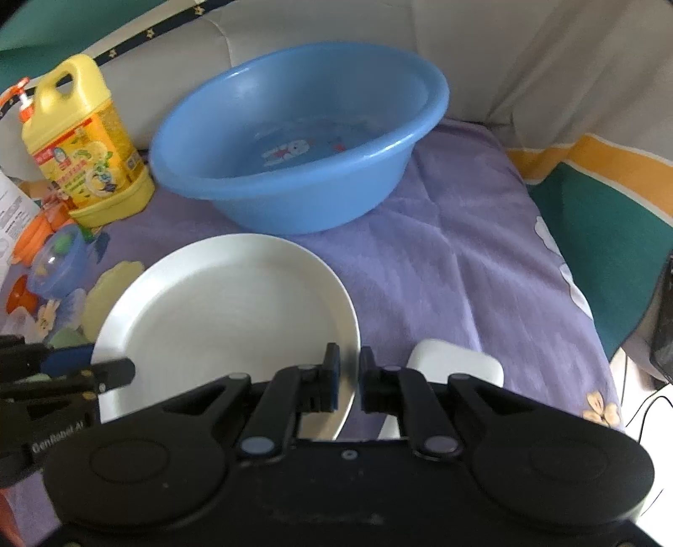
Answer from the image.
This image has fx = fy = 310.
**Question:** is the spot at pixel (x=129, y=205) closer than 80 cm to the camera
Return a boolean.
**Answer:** True

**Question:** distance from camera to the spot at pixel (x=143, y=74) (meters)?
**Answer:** 0.305 m

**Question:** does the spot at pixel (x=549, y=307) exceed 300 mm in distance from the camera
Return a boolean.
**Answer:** False

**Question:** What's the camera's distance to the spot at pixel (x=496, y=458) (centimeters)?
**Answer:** 4.7 cm

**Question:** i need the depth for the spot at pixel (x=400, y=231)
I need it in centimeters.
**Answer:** 25.7 cm

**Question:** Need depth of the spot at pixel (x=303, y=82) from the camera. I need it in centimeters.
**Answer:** 32.6 cm

